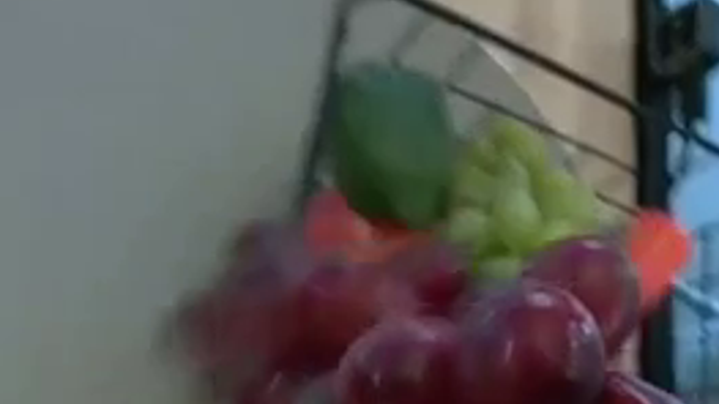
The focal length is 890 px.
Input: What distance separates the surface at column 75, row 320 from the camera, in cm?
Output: ~38.4 cm.
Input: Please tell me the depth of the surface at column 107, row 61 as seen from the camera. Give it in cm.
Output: ~43.2 cm.
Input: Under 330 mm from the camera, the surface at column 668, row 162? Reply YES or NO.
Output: NO.
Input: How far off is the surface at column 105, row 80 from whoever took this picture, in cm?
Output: ~42.8 cm.
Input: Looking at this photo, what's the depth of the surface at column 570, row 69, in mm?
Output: ~571 mm.
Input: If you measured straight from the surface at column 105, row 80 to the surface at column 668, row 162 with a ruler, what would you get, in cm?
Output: ~33.5 cm.
